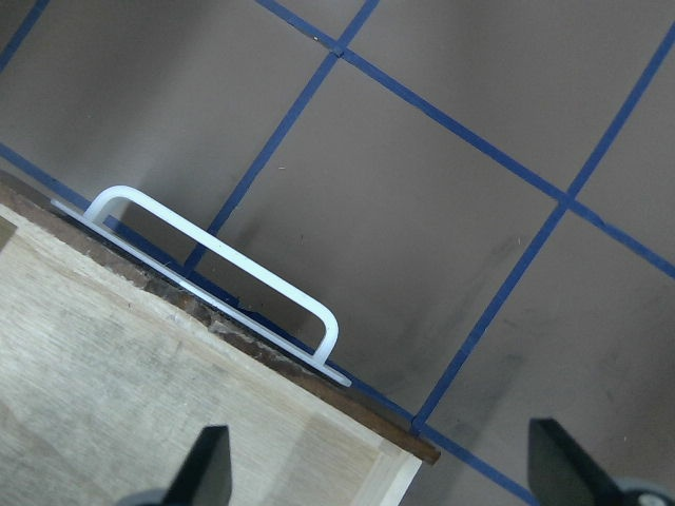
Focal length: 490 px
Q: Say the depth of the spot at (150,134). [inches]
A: about 16.9 in
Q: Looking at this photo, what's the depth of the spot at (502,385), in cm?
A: about 43.1 cm
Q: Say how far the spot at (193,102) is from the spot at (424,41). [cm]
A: about 21.2 cm
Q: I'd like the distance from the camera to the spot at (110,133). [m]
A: about 0.429 m
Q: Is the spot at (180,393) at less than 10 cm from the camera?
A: no
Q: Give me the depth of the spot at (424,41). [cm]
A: about 43.3 cm
